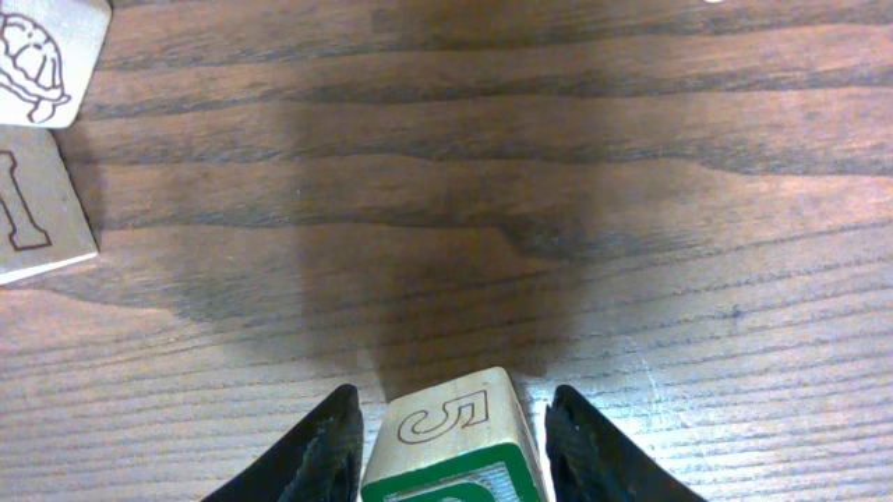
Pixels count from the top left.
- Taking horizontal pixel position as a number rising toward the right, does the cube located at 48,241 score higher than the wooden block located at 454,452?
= no
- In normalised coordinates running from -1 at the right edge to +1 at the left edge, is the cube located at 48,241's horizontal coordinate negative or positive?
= positive
